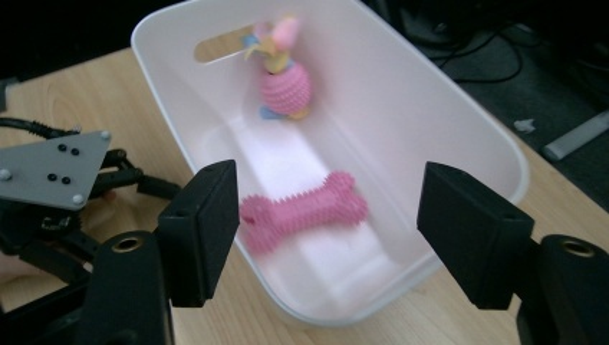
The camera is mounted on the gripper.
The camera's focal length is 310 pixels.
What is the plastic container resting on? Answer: A wooden tabletop
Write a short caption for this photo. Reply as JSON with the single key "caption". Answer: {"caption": "Two pink toys in a white plastic bin, seen between black gripper fingers"}
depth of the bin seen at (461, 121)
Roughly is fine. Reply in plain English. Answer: The estimated depth of the bin seen at (461, 121) from the camera is 22 cm.
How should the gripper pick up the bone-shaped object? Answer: Grip it across its narrow middle
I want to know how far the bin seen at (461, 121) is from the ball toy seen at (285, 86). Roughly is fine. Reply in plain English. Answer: The direct distance between the bin seen at (461, 121) and the ball toy seen at (285, 86) works out to 18 cm.
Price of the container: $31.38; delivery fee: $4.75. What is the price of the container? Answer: The container costs $31.38.
